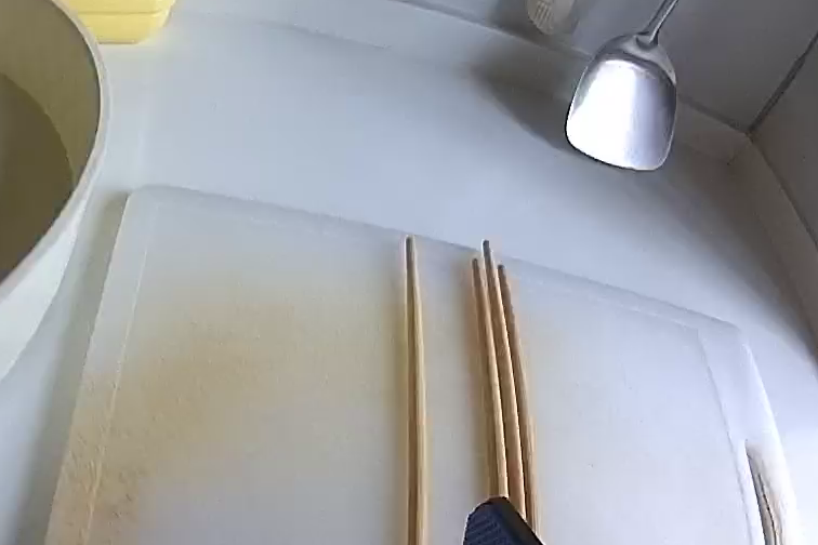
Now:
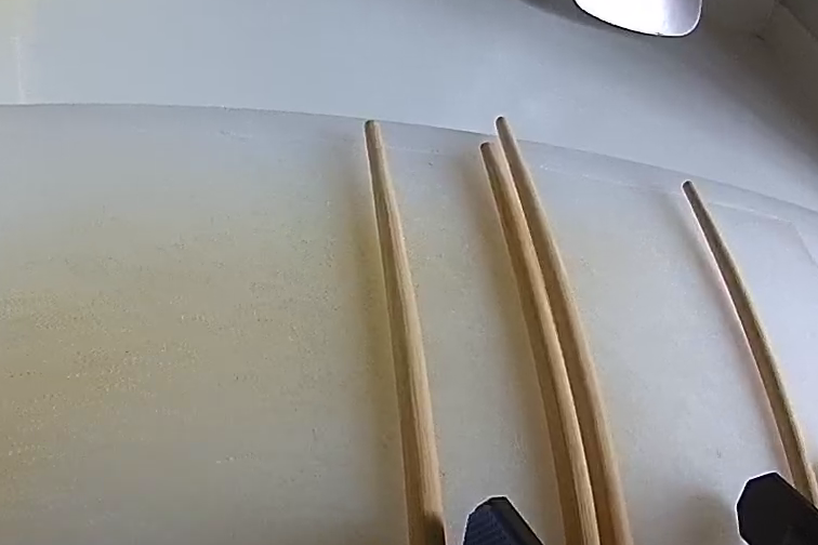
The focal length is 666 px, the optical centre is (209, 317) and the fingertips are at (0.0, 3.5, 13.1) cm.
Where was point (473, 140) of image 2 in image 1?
[468, 255]
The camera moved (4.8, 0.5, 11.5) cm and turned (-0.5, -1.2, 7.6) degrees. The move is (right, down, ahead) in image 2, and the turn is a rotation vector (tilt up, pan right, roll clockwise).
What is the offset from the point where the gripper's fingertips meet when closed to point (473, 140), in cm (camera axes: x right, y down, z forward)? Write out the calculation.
Same point in image 1: (468, 255)
Lens distortion: too large to triangulate
Depth ≈ 19.4 cm
Right of the camera ≈ 8.4 cm
Down from the camera ≈ -5.6 cm
From the fingertips = (right, down, depth) − fingertips = (8.4, -5.6, 19.4) − (0.0, 3.5, 13.1) = (8.4, -9.1, 6.3) cm
Between the fingers? no
